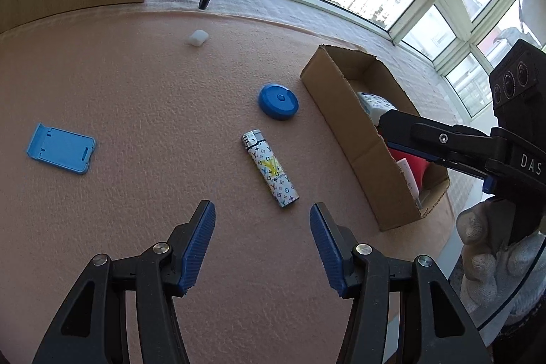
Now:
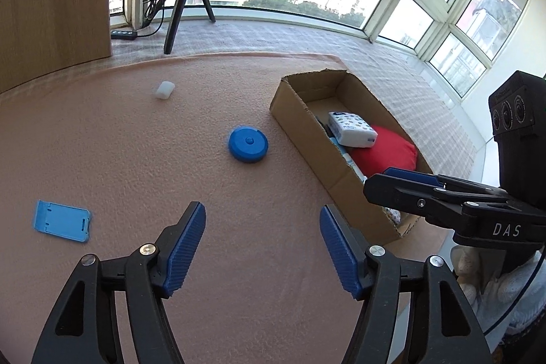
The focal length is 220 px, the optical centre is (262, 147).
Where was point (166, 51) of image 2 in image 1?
[201, 6]
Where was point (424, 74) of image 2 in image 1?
[439, 87]
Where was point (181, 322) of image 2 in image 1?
hidden
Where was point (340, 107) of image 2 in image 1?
[366, 90]
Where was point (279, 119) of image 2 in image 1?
[310, 85]
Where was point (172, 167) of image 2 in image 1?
[197, 108]
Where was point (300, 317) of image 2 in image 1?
[313, 292]
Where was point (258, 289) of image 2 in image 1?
[274, 252]
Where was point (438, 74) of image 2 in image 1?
[453, 91]
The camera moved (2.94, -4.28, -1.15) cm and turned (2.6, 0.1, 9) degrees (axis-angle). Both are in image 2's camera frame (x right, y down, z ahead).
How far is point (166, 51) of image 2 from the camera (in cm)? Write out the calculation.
In image 1: (201, 6)
Lens distortion: too large to triangulate
Depth ≈ 35.3 cm
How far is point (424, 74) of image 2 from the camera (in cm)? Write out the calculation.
In image 1: (439, 87)
Lens distortion: too large to triangulate
Depth ≈ 91.4 cm
